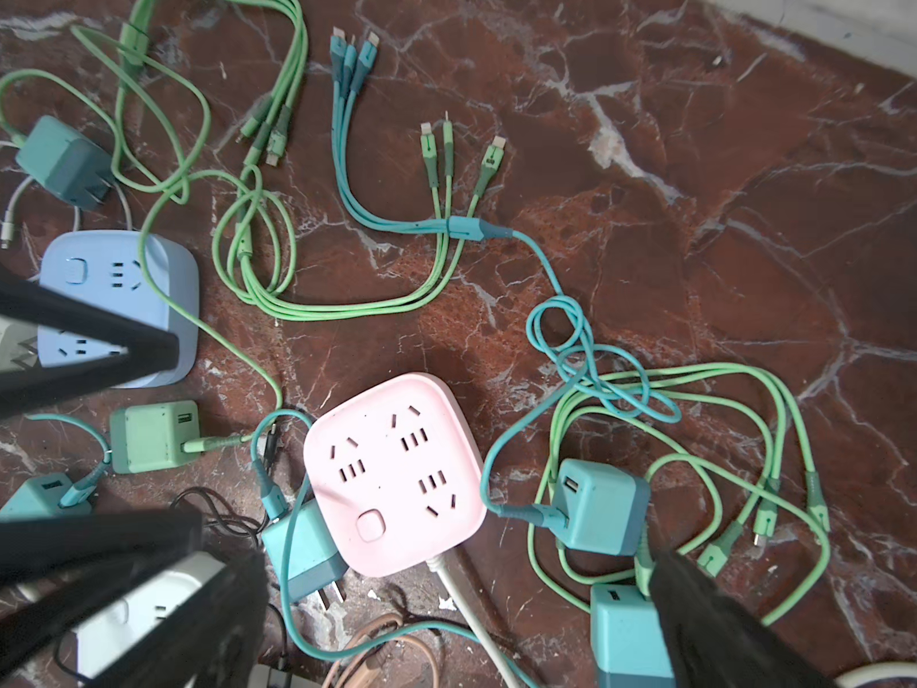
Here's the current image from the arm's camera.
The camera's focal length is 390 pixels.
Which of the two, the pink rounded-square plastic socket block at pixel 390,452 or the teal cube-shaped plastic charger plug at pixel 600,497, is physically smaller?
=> the teal cube-shaped plastic charger plug
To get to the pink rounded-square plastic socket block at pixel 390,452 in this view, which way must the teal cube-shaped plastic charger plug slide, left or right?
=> left
